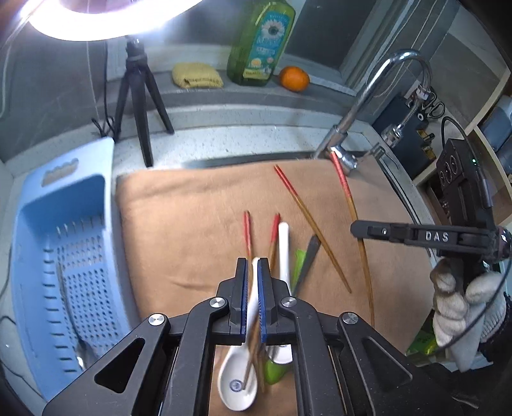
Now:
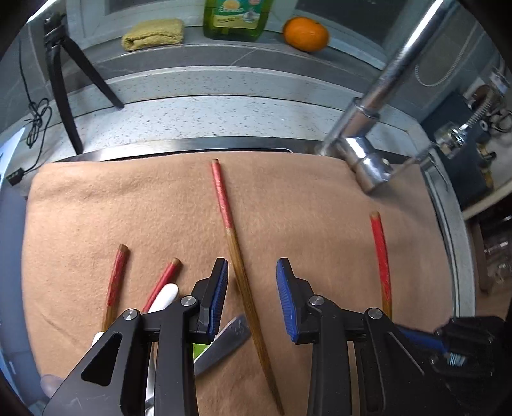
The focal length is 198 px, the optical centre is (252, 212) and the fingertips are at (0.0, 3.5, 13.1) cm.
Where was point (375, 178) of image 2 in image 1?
[349, 166]
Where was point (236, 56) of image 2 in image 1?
[257, 99]
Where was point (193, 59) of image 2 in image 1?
[228, 100]
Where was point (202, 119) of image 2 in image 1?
[240, 143]
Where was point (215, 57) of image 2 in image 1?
[243, 99]
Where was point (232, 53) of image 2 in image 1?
[254, 97]
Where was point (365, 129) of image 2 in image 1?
[340, 141]
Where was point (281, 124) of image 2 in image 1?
[286, 143]
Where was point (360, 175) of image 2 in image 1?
[341, 166]
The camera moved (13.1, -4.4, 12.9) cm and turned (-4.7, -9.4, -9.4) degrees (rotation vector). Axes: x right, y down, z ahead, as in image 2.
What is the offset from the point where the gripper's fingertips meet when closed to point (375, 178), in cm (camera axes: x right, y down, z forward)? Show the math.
Same point in image 1: (349, 166)
Lens distortion: too large to triangulate
Depth ≈ 16.8 cm
Right of the camera ≈ 12.3 cm
Down from the camera ≈ -3.4 cm
From the fingertips = (right, down, depth) − fingertips = (12.3, -3.4, 16.8) − (0.0, 3.5, 13.1) = (12.3, -6.9, 3.7) cm
If I closed now, would that point be between the fingertips? no
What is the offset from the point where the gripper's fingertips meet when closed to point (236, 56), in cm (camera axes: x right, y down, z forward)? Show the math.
Same point in image 1: (257, 99)
Lens distortion: too large to triangulate
Depth ≈ 21.2 cm
Right of the camera ≈ -2.2 cm
Down from the camera ≈ -21.7 cm
From the fingertips = (right, down, depth) − fingertips = (-2.2, -21.7, 21.2) − (0.0, 3.5, 13.1) = (-2.2, -25.2, 8.1) cm
If I closed now, would that point be between the fingertips? no
